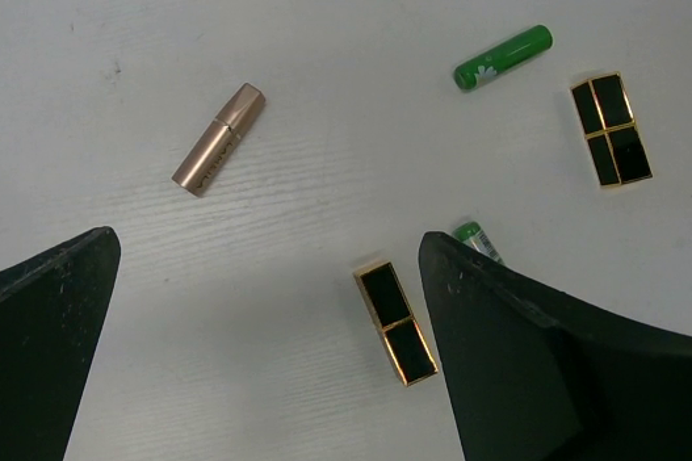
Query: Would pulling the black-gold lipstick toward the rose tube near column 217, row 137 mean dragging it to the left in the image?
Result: yes
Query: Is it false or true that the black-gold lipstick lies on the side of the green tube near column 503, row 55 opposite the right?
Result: true
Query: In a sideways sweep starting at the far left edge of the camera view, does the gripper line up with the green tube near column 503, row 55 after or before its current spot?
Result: after
